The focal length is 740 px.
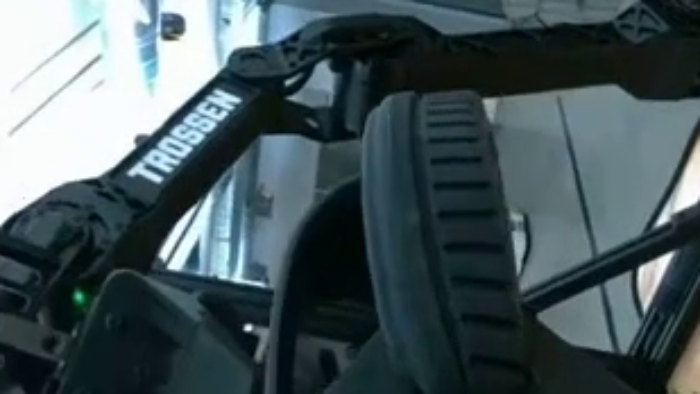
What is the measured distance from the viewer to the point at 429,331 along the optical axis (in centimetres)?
8.5

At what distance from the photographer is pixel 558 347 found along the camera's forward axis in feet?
0.289

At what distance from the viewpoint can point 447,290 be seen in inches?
3.50

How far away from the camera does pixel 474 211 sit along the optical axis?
9.6 centimetres

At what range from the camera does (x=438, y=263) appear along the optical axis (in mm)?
91

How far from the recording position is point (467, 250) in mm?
92
